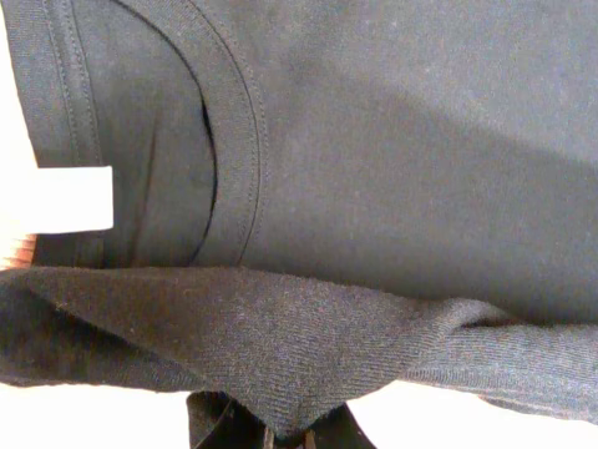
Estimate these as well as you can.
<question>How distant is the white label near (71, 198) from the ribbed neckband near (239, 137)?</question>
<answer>7.8 centimeters</answer>
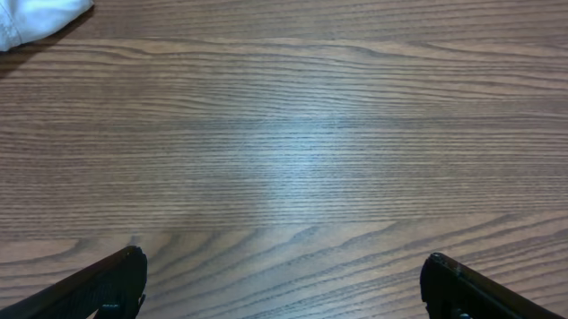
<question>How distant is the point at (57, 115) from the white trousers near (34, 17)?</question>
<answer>7.0 centimeters</answer>
